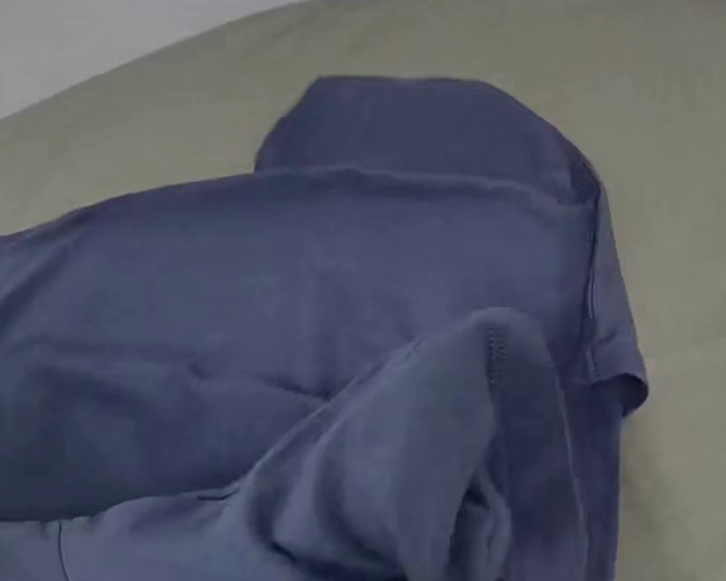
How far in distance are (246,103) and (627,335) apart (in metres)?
0.441

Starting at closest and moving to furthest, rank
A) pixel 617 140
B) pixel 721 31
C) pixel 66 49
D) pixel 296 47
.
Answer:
pixel 617 140
pixel 721 31
pixel 296 47
pixel 66 49

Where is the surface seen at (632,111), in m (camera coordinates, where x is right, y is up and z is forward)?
(0.204, 0.149, 0.351)

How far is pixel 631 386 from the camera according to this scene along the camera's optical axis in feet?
0.640

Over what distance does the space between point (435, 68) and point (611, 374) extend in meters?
0.371

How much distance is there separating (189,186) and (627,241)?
1.004 feet

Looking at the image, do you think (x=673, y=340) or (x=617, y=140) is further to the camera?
(x=617, y=140)

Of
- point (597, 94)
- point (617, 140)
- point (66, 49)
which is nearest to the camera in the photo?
point (617, 140)

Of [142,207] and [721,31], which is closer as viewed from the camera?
[142,207]

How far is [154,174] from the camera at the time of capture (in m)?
0.446

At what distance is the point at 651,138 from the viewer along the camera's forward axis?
32.0 centimetres

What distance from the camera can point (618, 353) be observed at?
0.199 meters

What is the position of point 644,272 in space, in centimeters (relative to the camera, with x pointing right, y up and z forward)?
(14.7, 1.3, 24.3)

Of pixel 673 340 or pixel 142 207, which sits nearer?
pixel 673 340

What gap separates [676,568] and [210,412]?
21.9cm

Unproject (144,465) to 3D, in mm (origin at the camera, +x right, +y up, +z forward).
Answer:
(-111, -81, 230)

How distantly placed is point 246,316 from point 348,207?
0.090 metres

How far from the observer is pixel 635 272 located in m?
0.244

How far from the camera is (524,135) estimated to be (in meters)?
0.318

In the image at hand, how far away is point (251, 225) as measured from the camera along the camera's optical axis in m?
0.326

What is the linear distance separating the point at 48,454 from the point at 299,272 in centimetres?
17.9

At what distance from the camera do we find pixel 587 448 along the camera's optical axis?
0.605ft

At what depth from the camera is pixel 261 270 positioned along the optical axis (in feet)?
0.977
